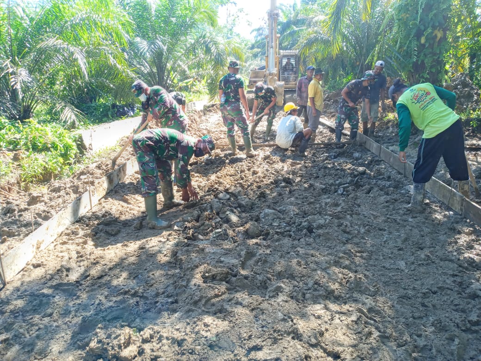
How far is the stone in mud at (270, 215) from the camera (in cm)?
491.0
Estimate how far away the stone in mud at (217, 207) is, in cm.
511.5
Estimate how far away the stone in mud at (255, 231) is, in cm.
441.8
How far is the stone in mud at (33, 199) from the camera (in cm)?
546.5
